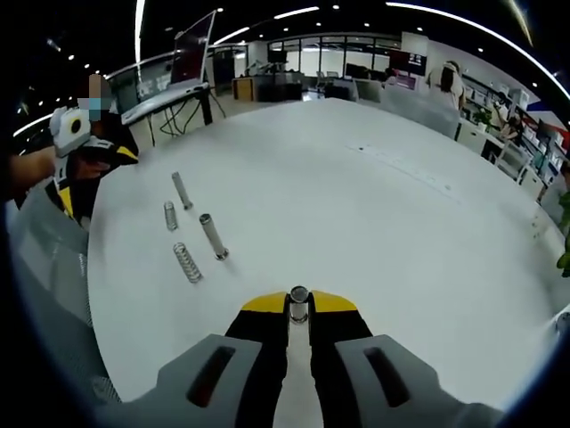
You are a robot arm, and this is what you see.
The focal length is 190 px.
The camera sees the spot at (242, 224) at a depth of 232 mm.
The depth at the spot at (303, 140) is 433 mm.
The range from the camera to the spot at (353, 195) is 275 mm.
From where the picture was taken, the spot at (294, 283) is about 174 mm away.
The distance between the lens and the spot at (320, 88) is 4739 mm.
